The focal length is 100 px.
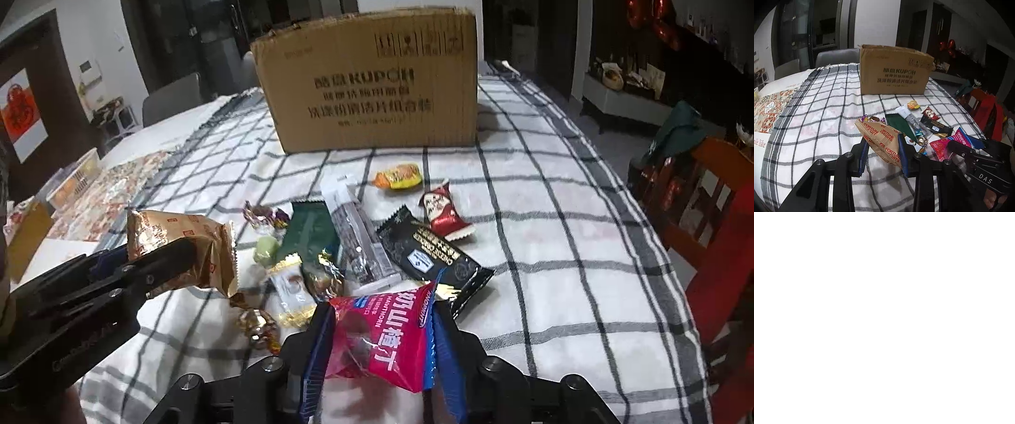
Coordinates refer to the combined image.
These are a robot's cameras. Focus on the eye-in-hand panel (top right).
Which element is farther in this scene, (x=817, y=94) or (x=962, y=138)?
(x=817, y=94)

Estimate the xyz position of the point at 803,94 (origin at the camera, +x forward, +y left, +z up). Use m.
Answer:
(0.312, 0.331, 0.069)

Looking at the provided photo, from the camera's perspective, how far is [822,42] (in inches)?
96.50

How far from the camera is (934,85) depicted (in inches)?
17.89

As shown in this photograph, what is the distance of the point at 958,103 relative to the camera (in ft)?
1.139

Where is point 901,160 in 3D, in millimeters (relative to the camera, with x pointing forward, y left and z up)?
(80, -16, -44)

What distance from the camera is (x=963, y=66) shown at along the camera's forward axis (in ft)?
7.166

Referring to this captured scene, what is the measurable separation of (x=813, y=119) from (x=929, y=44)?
8.921ft

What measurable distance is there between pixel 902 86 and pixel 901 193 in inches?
11.70

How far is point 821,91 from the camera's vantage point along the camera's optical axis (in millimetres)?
334

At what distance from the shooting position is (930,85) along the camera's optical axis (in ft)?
1.468

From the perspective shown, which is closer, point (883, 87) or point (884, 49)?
point (884, 49)

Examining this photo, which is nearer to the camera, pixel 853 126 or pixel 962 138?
pixel 962 138

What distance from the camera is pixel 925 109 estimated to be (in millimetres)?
293

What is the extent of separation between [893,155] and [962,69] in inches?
141.96

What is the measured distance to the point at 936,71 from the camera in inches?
79.85

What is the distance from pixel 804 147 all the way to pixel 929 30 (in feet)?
9.445
